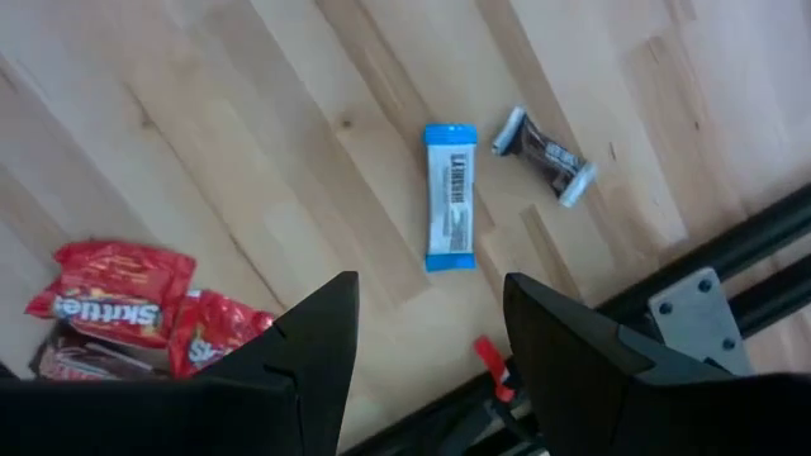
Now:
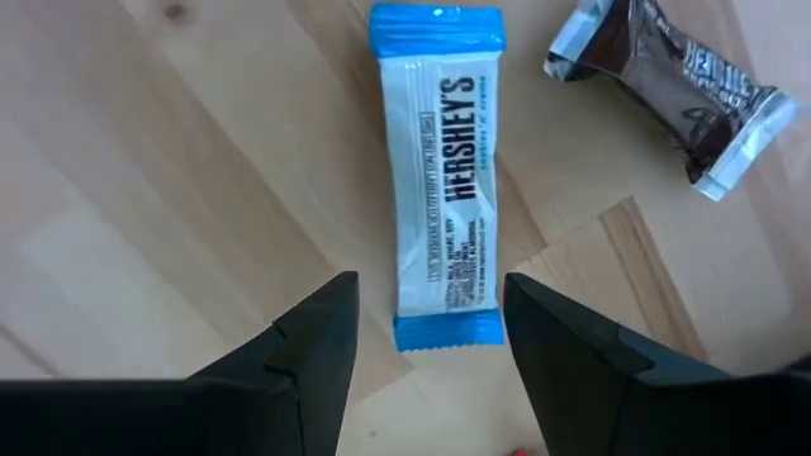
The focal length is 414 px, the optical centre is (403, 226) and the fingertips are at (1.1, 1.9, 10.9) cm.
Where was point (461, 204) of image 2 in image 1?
[457, 204]
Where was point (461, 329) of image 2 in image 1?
[457, 262]
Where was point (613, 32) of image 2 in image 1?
[516, 139]
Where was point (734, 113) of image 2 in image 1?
[568, 171]
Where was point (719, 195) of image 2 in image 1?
[569, 205]
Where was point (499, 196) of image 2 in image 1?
[474, 201]
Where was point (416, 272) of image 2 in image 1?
[437, 232]
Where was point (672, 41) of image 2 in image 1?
[541, 142]
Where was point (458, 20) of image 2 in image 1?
[459, 132]
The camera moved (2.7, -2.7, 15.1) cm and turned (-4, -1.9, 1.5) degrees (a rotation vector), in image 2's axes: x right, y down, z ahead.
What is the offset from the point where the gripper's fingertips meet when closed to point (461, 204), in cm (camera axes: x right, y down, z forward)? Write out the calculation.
Match in image 1: (457, 204)
Lens distortion: small
With the camera's turn undone = (457, 204) rotated by (4, 1.9, -1.5) degrees = (470, 173)
Disparity in y = 173 − 204 = -31 px
Pixels from centre = 173 − 226 = -53 px
Depth = (focal length × move down − pixels from centre × move ahead) ÷ disparity = (414 × (-2.7) − (-53) × 15.1) ÷ (-31) = (-1117.8 − (-800.3)) ÷ (-31) = -317.5 ÷ (-31) = 10.2 cm
Right of the camera = (x − centre x) × depth ÷ focal length = (461 − 403) × 10.2 ÷ 414 = 1.4 cm
Down from the camera = (y − centre y) × depth ÷ focal length = (204 − 226) × 10.2 ÷ 414 = -0.5 cm
From the fingertips = (right, down, depth) − fingertips = (1.4, -0.5, 10.2) − (1.1, 1.9, 10.9) = (0.3, -2.4, -0.7) cm
Is that point where the fingertips would close? no
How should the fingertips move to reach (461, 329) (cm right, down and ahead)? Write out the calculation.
Match in image 1: (457, 262)
Lens distortion: small
With the camera's turn undone = (457, 262) rotated by (4, 1.9, -1.5) degrees = (471, 232)
Disparity in y = 232 − 329 = -97 px
Pixels from centre = 232 − 226 = 6 px
Depth = (focal length × move down − pixels from centre × move ahead) ÷ disparity = (414 × (-2.7) − 6 × 15.1) ÷ (-97) = (-1117.8 − 90.6) ÷ (-97) = -1208.4 ÷ (-97) = 12.5 cm
Right of the camera = (x − centre x) × depth ÷ focal length = (461 − 403) × 12.5 ÷ 414 = 1.8 cm
Down from the camera = (y − centre y) × depth ÷ focal length = (329 − 226) × 12.5 ÷ 414 = 3.1 cm
From the fingertips = (right, down, depth) − fingertips = (1.8, 3.1, 12.5) − (1.1, 1.9, 10.9) = (0.7, 1.2, 1.6) cm
Is that point where the fingertips would close? maybe
